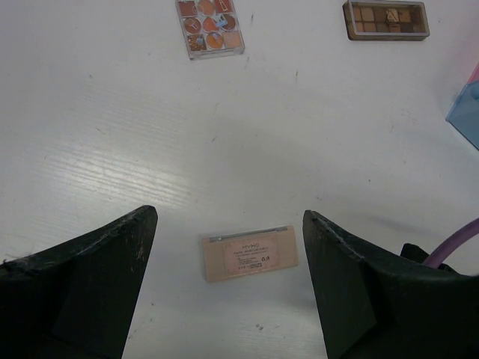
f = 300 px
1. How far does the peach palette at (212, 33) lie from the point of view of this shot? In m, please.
I'd estimate 0.333m.
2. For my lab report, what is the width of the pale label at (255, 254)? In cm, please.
3.6cm, roughly.
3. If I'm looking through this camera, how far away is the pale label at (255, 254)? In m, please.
Close to 0.317m.
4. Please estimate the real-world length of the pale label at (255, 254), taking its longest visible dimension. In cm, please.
5.9cm, roughly.
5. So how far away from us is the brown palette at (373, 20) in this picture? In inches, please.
I'd estimate 15.6in.
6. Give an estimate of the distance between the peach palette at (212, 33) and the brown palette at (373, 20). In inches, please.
Estimated: 8.9in.
